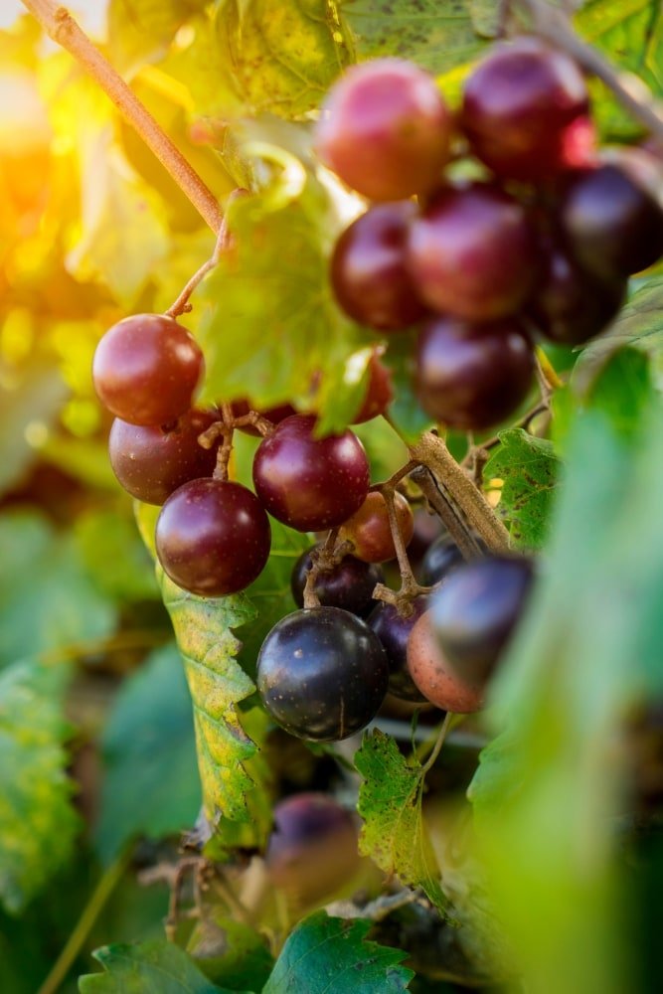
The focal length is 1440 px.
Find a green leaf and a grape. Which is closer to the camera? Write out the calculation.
Green leaf: at (281, 303), depth ≈ 27.9 cm
Grape: at (528, 111), depth ≈ 24.7 cm
Compare the depths: 24.7 < 27.9
Closer: grape
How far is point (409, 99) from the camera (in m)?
0.249
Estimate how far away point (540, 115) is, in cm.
24.7
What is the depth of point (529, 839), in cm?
20.9
